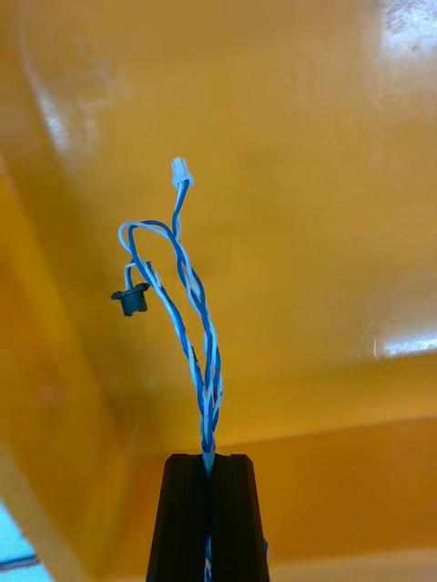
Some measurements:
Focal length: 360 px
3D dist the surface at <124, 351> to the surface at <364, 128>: 15.0cm
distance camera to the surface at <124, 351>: 18.8cm
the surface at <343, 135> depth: 14.2cm
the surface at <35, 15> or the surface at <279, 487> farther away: the surface at <279, 487>
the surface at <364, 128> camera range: 14.0cm
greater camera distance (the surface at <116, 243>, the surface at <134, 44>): the surface at <116, 243>
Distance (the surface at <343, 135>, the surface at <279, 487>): 17.3cm
